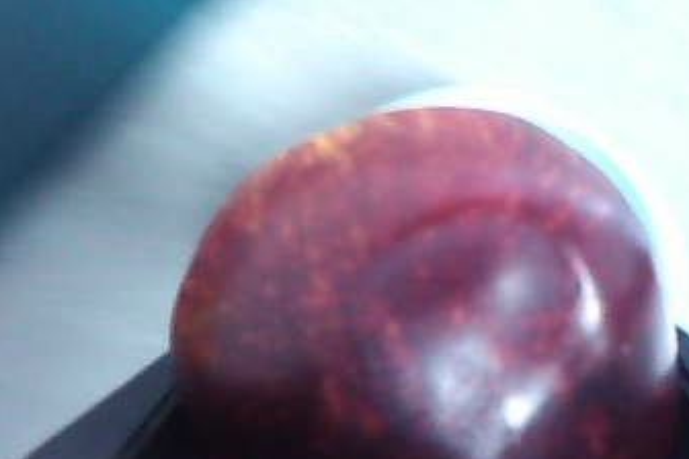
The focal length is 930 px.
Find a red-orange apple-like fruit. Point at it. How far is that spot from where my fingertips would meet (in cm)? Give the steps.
Where the fingertips would meet: pixel (445, 351), depth ≈ 12.3 cm
Red-orange apple-like fruit: pixel (425, 347), depth ≈ 8.1 cm
Forward = object depth - fingertip depth = 8.1 - 12.3 = -4.2 cm
Right of the fingertips ≈ -0.2 cm
Down from the fingertips ≈ -1.1 cm
Total distance = sqrt(forward^2 + right^2 + down^2) = sqrt((-4.2)^2 + (-0.2)^2 + (-1.1)^2) = 4.3 cm
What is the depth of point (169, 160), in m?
0.327
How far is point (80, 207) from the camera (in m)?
0.315
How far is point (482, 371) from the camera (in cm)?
8.1
